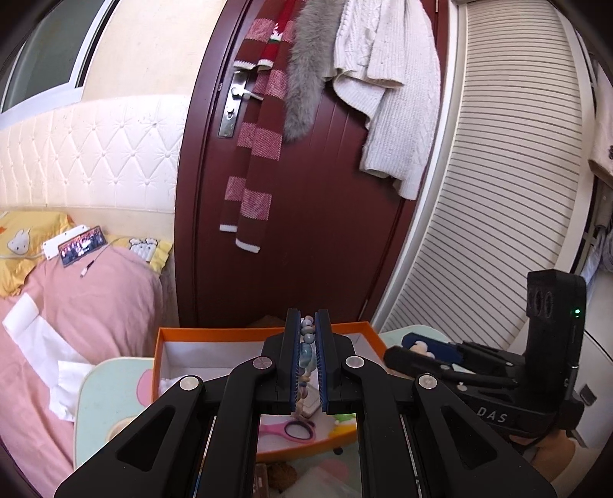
1. What's the z-distance of the spot at pixel x=486, y=264 from the camera?
(A) 1.773 m
(B) 0.546 m
(C) 3.196 m
(D) 0.984 m
(B)
2. Relative to the camera, is the spot at pixel x=235, y=152 nearer than the spot at pixel x=381, y=197?
(A) Yes
(B) No
(A)
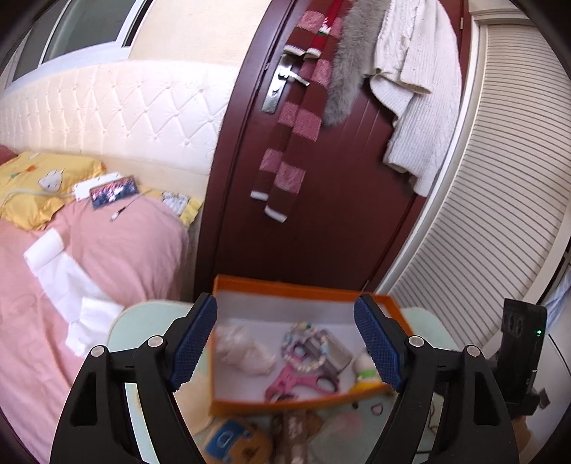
3. What's the z-distance of the spot at pixel x=149, y=144 from the camera?
(A) 0.263 m
(B) 1.144 m
(C) 0.126 m
(D) 0.549 m
(D)
4. Relative to the camera, is the spot at pixel x=145, y=207 nearer than the spot at pixel x=279, y=243?
(A) No
(B) Yes
(B)
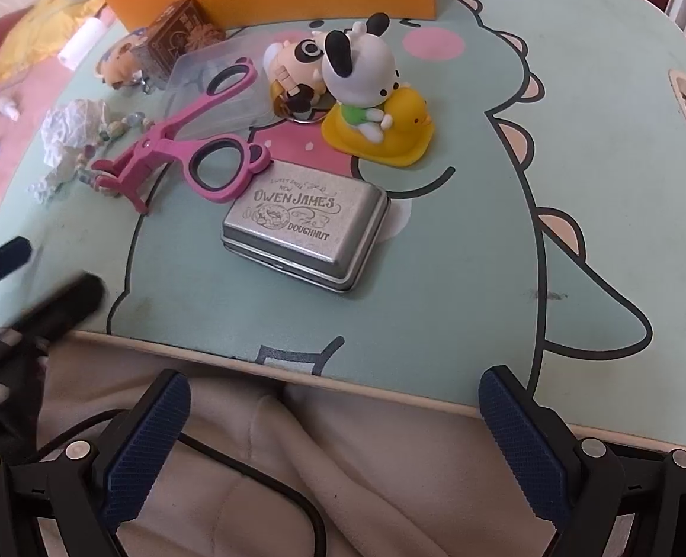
5. What's the z-distance of the spot at pixel x=548, y=537 from the camera?
(A) 0.198 m
(B) 0.091 m
(B)
